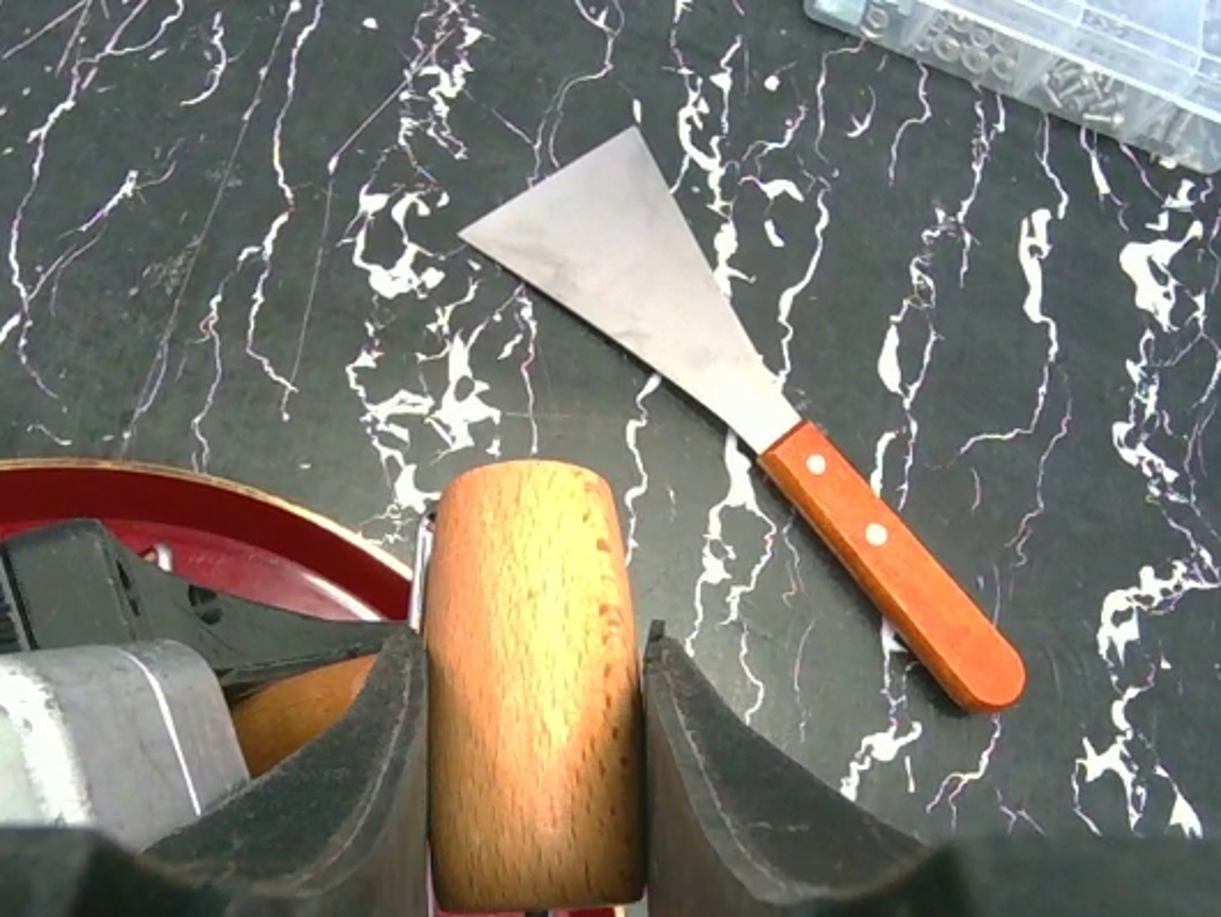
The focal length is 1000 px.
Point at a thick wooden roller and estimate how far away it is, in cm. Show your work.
Pixel: (531, 623)
Edge pixels: (524, 461), (540, 908)
Apparent size = sqrt((540 - 524)^2 + (908 - 461)^2) = 447 px
True size: about 5.9 cm
Distance = focal length * true size / apparent size = 1000 * 5.9 / 447 = 13.2 cm
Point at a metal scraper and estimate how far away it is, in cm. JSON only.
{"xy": [593, 238], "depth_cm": 35.5}
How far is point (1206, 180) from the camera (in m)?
0.426
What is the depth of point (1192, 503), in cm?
38.1
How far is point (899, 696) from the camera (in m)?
0.336
